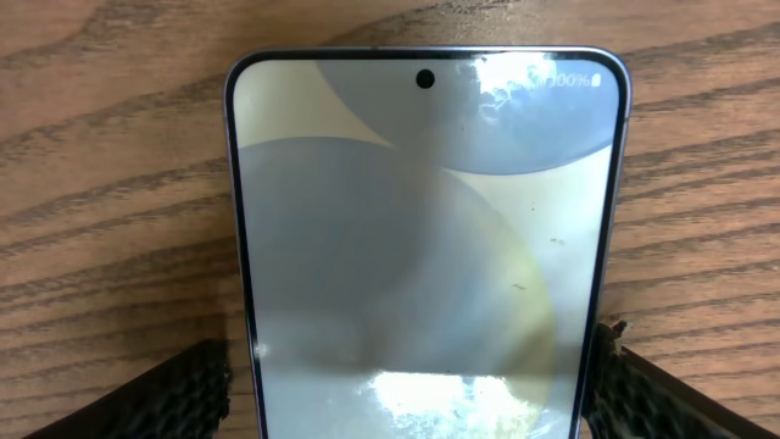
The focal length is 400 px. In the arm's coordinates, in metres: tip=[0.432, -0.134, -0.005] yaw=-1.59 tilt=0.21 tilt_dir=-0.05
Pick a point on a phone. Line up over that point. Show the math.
Phone: at (427, 157)
Going straight down, the gripper lands at: (387, 360)
Gap right in the picture ~ 0.007 m
Gap up in the picture ~ 0.049 m
Picture right, in the arm's axes = (cos(yaw), sin(yaw)) = (cos(-1.59), sin(-1.59)) = (-0.019, -1.000)
Picture up, in the arm's axes = (-sin(yaw), cos(yaw)) = (1.000, -0.019)
Move = gap right * picture right + gap up * picture up = 0.007 * (-0.019, -1.000) + 0.049 * (1.000, -0.019) = (0.049, -0.008) m
Goal = tip + move = (0.432, -0.134) + (0.049, -0.008) = (0.481, -0.142) m
Distance to move = sqrt(0.049**2 + (-0.008)**2) = 0.050 m
Lined up before the move (within 0.02 m)? 0.050 >= 0.02, so no
